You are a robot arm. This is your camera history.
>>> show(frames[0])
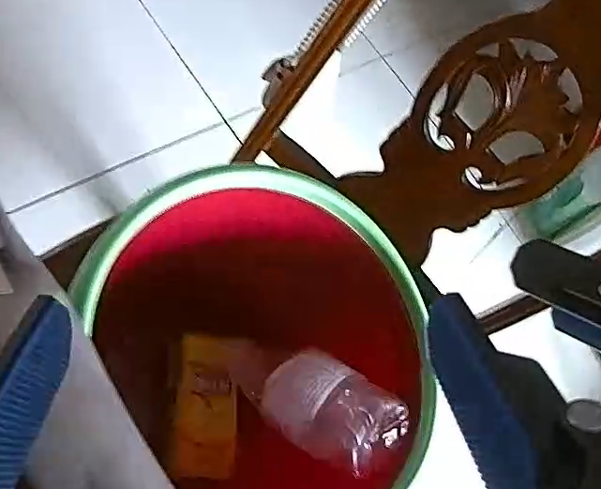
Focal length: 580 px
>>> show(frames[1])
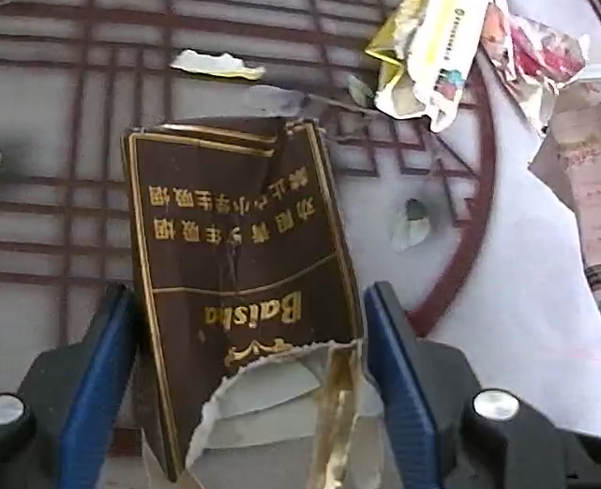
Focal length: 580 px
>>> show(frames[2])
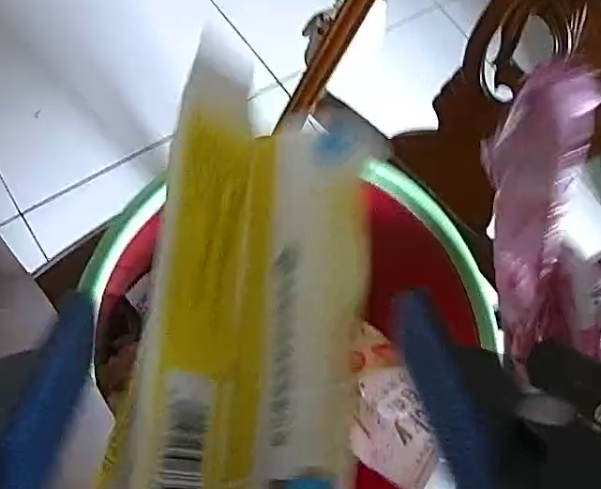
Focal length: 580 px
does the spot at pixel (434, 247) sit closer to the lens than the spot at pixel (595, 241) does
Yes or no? Yes
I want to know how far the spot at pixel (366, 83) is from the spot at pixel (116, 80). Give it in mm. roughly 557 mm
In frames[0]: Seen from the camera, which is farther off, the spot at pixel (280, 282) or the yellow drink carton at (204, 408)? The spot at pixel (280, 282) lies farther out.
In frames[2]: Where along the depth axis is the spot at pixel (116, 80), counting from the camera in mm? Roughly 1055 mm.
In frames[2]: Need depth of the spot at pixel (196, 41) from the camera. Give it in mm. Estimated at 1150 mm.
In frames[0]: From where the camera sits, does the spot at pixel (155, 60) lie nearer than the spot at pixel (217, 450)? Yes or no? No
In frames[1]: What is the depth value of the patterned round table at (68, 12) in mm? Maybe 267 mm.
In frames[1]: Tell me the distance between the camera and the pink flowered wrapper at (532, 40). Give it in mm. The depth is 335 mm.
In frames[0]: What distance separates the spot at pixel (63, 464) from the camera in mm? It's 192 mm away.
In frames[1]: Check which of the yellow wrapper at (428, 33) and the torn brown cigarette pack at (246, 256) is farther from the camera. The yellow wrapper is the farther one.
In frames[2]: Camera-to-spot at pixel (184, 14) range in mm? Approximately 1163 mm.
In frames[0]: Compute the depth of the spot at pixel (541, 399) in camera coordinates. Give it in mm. 87 mm from the camera.
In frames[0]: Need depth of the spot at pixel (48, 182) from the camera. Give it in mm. It's 995 mm away.
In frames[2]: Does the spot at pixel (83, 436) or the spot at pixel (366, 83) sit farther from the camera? The spot at pixel (366, 83) is deeper.
